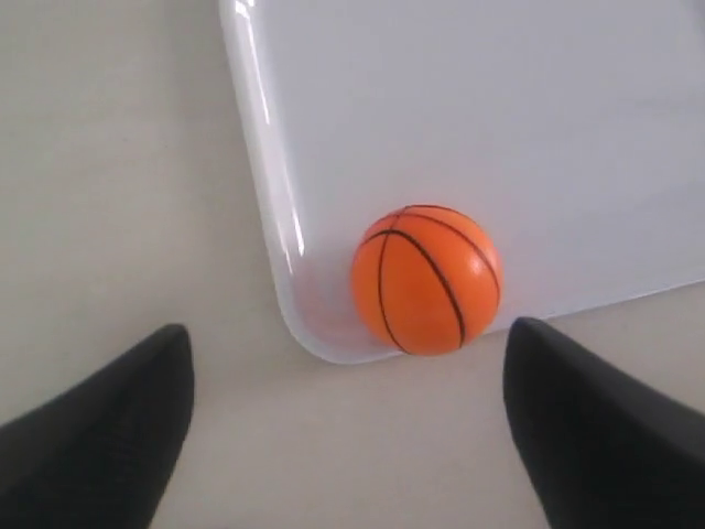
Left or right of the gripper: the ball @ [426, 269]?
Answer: right
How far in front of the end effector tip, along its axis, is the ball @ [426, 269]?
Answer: 7.2 cm
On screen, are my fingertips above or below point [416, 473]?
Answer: above
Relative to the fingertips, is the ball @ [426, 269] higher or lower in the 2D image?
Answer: higher
